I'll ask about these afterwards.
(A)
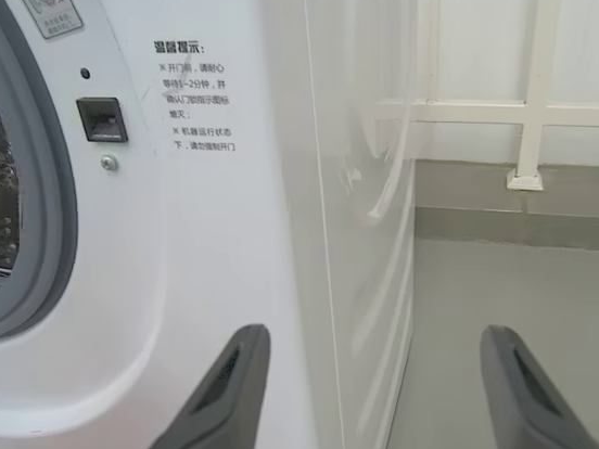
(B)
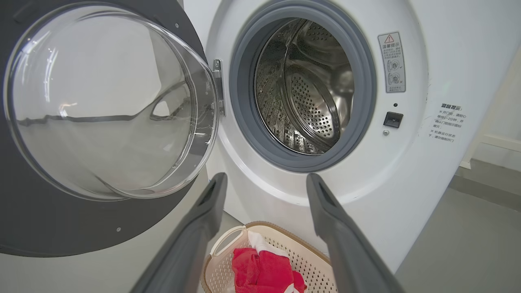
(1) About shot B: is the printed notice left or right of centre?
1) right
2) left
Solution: 1
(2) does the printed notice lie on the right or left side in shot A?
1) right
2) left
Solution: 2
